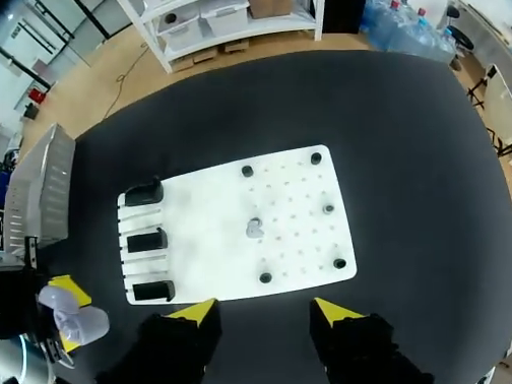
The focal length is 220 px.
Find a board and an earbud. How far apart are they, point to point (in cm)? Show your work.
Board: at (296, 243), depth: about 23.2 cm
Earbud: at (255, 228), depth: about 22.2 cm
Difference in the image plane: about 4.6 cm
Depth difference = 23.2 - 22.2 = 1.0 cm
Straight-line distance = sqrt(difference in the image plane^2 + depth difference^2) = sqrt(4.6^2 + 1.0^2) = 4.7 cm
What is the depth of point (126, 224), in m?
0.249
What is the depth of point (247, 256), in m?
0.233
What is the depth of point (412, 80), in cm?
25.3
